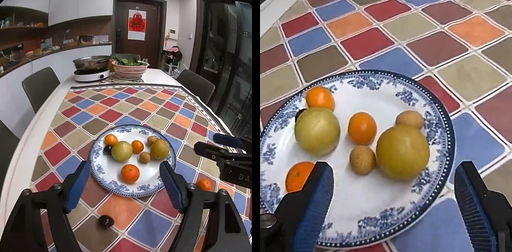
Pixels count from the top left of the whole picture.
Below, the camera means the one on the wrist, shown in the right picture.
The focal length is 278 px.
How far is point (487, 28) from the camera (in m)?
0.42
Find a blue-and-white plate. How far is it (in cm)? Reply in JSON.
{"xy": [389, 224], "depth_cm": 21.6}
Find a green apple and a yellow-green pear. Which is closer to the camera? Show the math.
Green apple: at (317, 130), depth ~ 26.3 cm
Yellow-green pear: at (402, 153), depth ~ 23.2 cm
Comparison: 23.2 < 26.3
Answer: yellow-green pear
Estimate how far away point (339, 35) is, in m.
0.45
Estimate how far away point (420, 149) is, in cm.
23.5
